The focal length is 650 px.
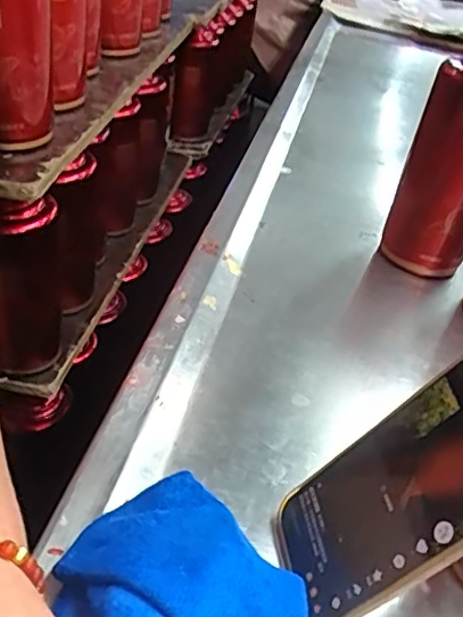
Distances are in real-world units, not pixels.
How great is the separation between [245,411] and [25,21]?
1.068ft

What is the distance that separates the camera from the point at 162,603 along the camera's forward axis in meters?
0.251

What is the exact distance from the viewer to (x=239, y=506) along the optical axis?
1.171 feet

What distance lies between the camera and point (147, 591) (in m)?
0.256

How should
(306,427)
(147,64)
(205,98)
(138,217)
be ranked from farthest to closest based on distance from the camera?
(205,98) > (138,217) > (147,64) > (306,427)

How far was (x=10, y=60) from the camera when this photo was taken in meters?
0.492

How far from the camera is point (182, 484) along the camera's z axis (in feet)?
1.121

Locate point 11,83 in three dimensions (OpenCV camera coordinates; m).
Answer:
(-0.168, -0.171, 0.507)

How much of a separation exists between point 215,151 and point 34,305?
0.658 meters

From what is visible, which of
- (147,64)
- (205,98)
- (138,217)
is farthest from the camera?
(205,98)

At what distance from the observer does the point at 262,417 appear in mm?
412

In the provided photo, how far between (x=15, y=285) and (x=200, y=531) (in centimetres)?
32.2

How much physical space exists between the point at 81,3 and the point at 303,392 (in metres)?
0.399

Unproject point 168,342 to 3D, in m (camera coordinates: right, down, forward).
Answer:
(-0.043, 0.024, 0.449)

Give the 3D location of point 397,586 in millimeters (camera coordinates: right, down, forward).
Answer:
(72, 120, 275)

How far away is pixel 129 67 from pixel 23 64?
0.248 metres

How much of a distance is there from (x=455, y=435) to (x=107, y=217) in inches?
25.62

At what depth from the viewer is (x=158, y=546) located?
28.6 cm

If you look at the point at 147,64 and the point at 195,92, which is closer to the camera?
the point at 147,64

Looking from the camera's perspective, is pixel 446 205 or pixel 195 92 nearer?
pixel 446 205

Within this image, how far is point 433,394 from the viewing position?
12.01 inches

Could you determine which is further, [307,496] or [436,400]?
[307,496]

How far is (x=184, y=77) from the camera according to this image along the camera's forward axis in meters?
0.986
